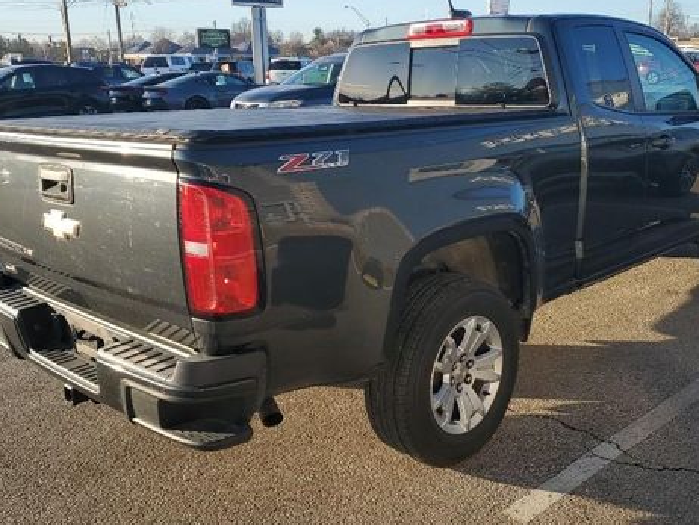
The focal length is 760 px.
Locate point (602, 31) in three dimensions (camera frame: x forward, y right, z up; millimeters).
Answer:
(4266, 1431, 1307)

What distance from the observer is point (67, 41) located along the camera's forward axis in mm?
46178

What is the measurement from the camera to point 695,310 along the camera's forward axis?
5260mm

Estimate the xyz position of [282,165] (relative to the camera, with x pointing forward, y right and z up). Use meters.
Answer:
(2.52, -0.22, 0.32)

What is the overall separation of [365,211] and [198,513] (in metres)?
1.39

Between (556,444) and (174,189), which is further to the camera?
(556,444)

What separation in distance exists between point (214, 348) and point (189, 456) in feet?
3.95

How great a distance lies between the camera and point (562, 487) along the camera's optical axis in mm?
3137

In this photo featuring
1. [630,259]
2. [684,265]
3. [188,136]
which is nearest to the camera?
[188,136]

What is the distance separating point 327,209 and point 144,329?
2.61ft

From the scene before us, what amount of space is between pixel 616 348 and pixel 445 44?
2102 mm

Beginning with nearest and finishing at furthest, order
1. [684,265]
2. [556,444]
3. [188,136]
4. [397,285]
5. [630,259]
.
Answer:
[188,136]
[397,285]
[556,444]
[630,259]
[684,265]

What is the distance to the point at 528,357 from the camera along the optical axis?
4.52 meters

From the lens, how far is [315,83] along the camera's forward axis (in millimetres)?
14413

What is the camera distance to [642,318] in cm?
514

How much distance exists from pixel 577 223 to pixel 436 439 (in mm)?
1485

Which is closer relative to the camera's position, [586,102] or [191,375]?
[191,375]

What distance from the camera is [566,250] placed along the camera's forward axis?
393cm

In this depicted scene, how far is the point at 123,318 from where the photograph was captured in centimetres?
287

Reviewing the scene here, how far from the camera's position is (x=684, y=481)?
314cm

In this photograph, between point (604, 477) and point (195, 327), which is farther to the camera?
point (604, 477)

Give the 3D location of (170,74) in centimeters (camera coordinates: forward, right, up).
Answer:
(2667, -614, 644)

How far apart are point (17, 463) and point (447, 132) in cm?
239
